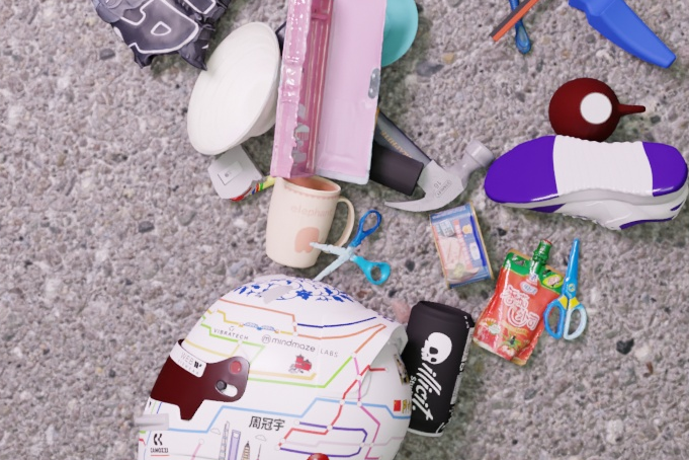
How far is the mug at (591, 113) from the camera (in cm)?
113.6
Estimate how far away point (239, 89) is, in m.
1.125
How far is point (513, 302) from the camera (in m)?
1.135
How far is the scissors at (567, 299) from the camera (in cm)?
115.7
